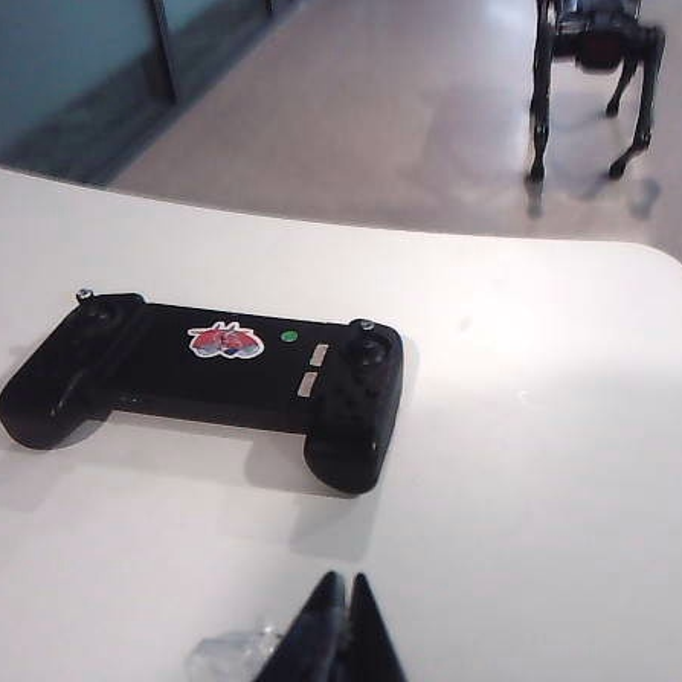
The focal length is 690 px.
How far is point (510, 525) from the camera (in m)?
0.362
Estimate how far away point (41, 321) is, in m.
0.487
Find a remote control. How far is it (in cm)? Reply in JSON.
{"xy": [319, 380], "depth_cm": 39.0}
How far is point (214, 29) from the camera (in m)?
2.558
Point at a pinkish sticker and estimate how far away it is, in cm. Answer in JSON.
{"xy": [225, 339], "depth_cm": 43.0}
